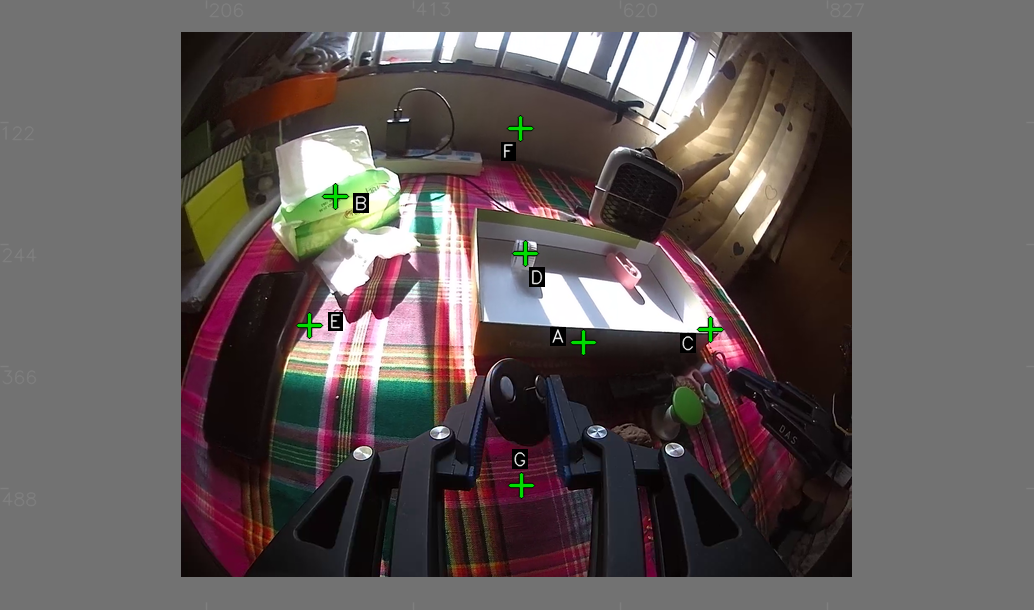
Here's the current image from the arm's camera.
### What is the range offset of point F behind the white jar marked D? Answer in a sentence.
The difference in camera distance, point F minus the white jar marked D, is 9.9 inches.

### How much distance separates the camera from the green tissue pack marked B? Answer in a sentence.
In this image, the depth of the green tissue pack marked B is roughly 7.9 inches.

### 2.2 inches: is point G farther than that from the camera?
yes

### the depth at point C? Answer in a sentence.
The distance between the lens and point C is 8.5 inches.

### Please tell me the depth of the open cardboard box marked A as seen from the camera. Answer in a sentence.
Measured from the camera, the open cardboard box marked A is 6.9 inches away.

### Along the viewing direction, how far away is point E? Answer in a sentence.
From the viewpoint of this photo, point E is 6.0 inches away.

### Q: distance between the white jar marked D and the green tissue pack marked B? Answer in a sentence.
The white jar marked D and the green tissue pack marked B sit about 8.3 inches from each other.

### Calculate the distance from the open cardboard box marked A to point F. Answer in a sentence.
As the crow flies, the open cardboard box marked A to point F is 21.3 inches.

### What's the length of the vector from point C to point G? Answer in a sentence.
Going straight from point C to point G covers 9.3 inches.

